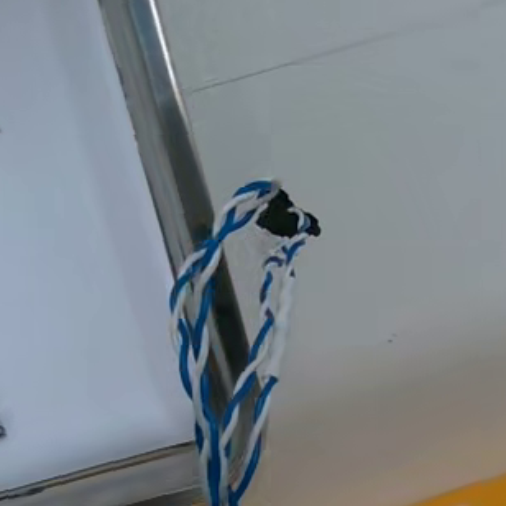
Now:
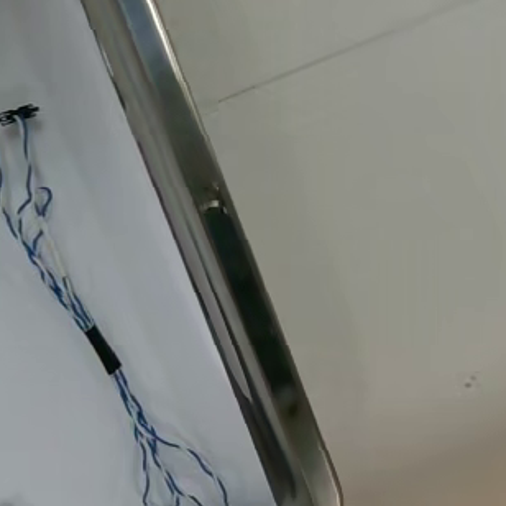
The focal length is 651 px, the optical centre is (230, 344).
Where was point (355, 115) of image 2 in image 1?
[309, 114]
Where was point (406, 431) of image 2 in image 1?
[328, 380]
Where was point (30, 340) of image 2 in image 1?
[22, 267]
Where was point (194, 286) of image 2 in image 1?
[164, 237]
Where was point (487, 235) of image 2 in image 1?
[407, 223]
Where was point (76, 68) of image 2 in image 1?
[87, 48]
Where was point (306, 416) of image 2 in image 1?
[243, 347]
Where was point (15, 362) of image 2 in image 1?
[7, 284]
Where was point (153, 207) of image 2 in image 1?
[137, 168]
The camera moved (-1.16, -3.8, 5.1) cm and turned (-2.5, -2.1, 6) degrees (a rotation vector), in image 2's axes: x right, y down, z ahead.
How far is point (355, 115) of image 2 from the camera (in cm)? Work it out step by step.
Same point in image 1: (309, 114)
Lens distortion: small
Without the rotation = (309, 114) rotated by (2.5, 2.1, -6) degrees = (308, 72)
Shift in x = 308 - 355 = -47 px
Pixels from centre = 308 - 230 = 78 px
Depth = (focal length * move right - pixels from centre * move ahead) / shift = (651 * (-1.16) - 78 * 5.1) / (-47) = (-755.16 - 397.8) / (-47) = -1152.96 / (-47) = 24.5 cm
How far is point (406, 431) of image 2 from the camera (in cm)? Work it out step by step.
Same point in image 1: (328, 380)
Lens distortion: small
Without the rotation = (328, 380) rotated by (2.5, 2.1, -6) degrees = (354, 340)
Shift in y = 340 - 431 = -91 px
Pixels from centre = 340 - 344 = -4 px
Depth = (focal length * move down - pixels from centre * move ahead) / shift = (651 * (-3.8) - (-4) * 5.1) / (-91) = (-2473.8 - (-20.4)) / (-91) = -2453.4 / (-91) = 27.0 cm
